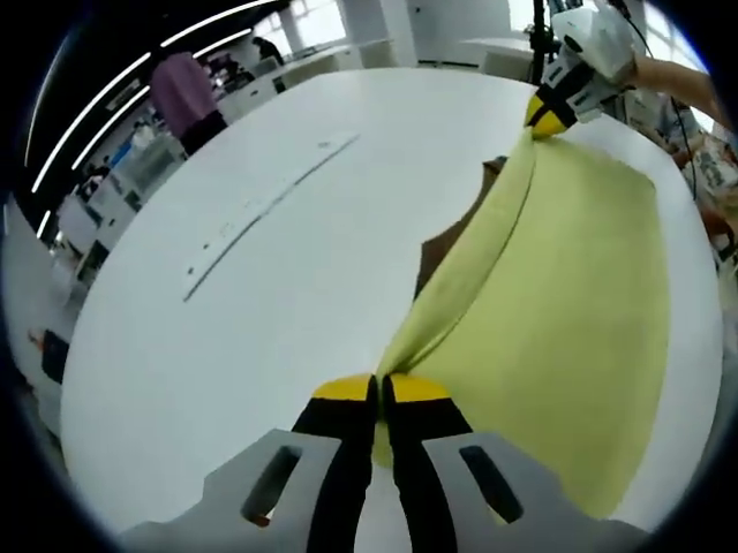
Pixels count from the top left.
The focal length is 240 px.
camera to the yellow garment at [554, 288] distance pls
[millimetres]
In camera coordinates, the yellow garment at [554, 288] has a depth of 128 millimetres.

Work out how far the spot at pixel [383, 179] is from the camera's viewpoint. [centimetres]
The estimated depth of the spot at pixel [383, 179] from the camera is 22.8 centimetres.

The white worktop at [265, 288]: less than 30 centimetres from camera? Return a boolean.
True

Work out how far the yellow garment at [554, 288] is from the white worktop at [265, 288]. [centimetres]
The distance from the yellow garment at [554, 288] to the white worktop at [265, 288] is 21.2 centimetres.

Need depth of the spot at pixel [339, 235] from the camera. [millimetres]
The spot at pixel [339, 235] lies at roughly 197 millimetres from the camera.

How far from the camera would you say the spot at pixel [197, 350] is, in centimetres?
Looking through the camera, the spot at pixel [197, 350] is about 16.2 centimetres away.

